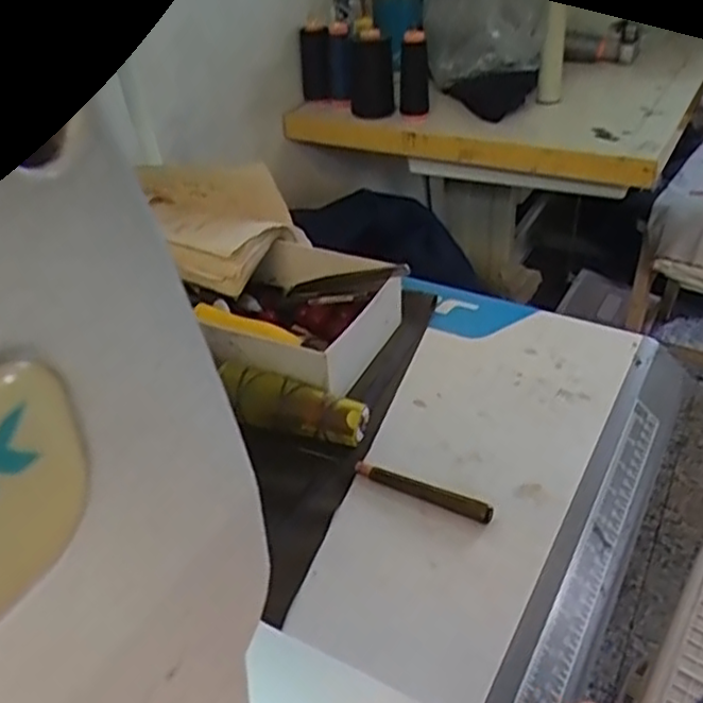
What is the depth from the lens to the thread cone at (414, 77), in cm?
102.0
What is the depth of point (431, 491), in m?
0.471
